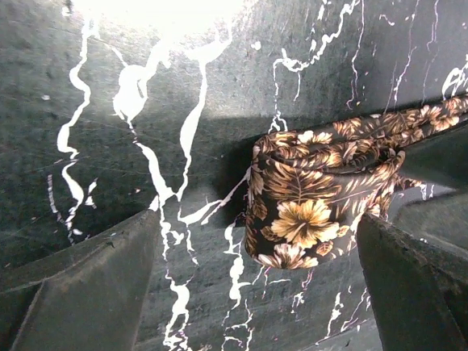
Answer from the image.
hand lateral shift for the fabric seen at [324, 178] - Right by 3 cm.
